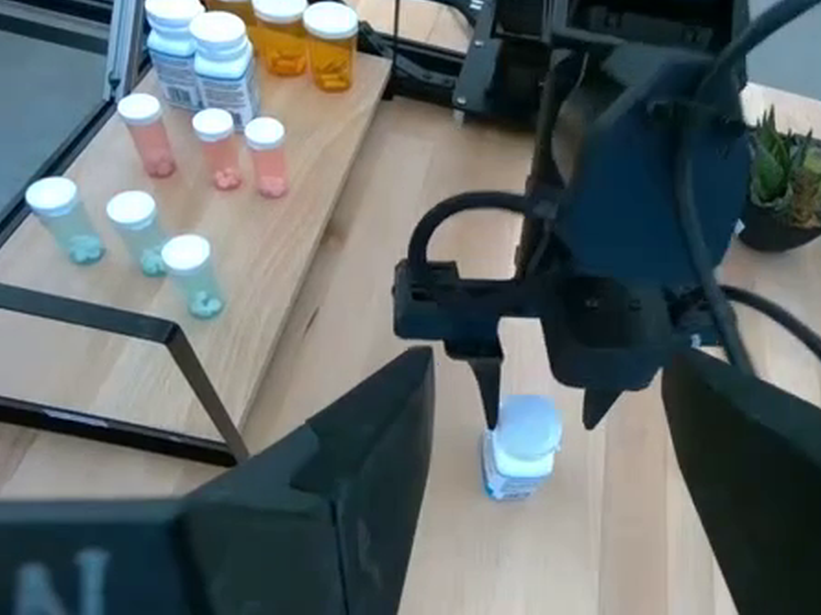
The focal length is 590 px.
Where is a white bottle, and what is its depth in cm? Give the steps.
Location: (171, 6)
Edges: (149, 49), (195, 49)
Size in pixels = 195 - 149 = 46 px
True size ~ 3.5 cm
Depth = focal length * true size / size in pixels = 590 * 3.5 / 46 = 44.9 cm
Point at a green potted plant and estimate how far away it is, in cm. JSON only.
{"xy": [803, 202], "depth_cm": 52.2}
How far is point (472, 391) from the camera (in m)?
0.451
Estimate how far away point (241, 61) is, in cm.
45.8
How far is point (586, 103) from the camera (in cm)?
19.8
